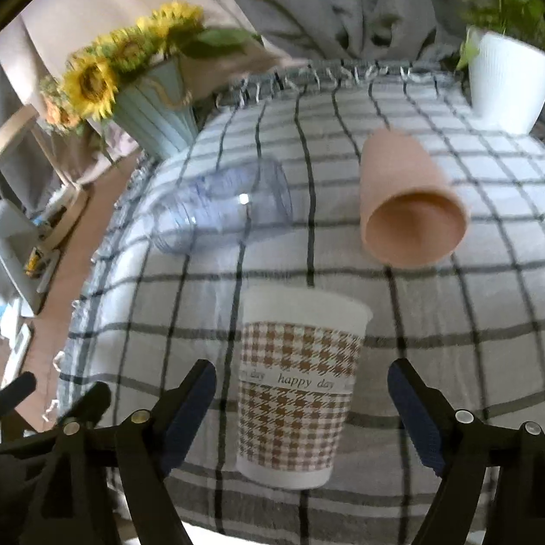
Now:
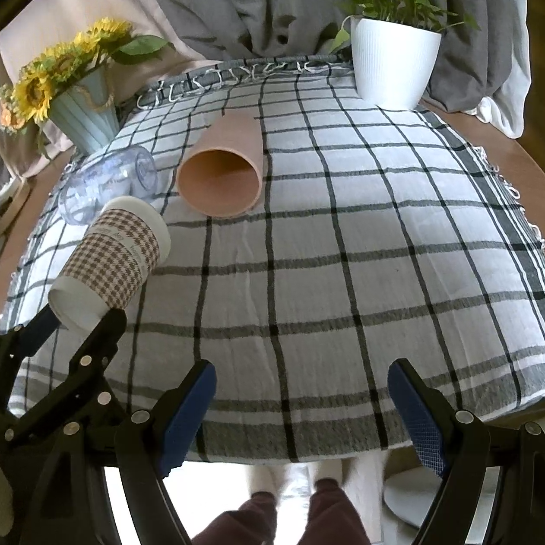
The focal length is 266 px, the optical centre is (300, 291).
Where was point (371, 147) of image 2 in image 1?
[521, 185]
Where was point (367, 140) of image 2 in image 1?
[515, 175]
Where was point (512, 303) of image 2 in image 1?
out of view
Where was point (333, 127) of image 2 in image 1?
[475, 155]
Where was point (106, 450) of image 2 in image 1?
on the gripper
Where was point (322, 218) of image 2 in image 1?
[510, 277]
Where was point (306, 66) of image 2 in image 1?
[410, 73]
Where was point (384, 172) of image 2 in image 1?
[542, 219]
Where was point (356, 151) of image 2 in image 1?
[510, 190]
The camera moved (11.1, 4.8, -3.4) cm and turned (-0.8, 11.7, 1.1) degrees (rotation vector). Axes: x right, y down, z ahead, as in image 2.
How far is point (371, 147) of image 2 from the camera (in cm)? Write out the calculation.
In image 1: (521, 185)
Lens distortion: too large to triangulate
Estimated depth ≈ 27.9 cm
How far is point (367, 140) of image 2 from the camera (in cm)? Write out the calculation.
In image 1: (515, 175)
Lens distortion: too large to triangulate
Estimated depth ≈ 28.6 cm
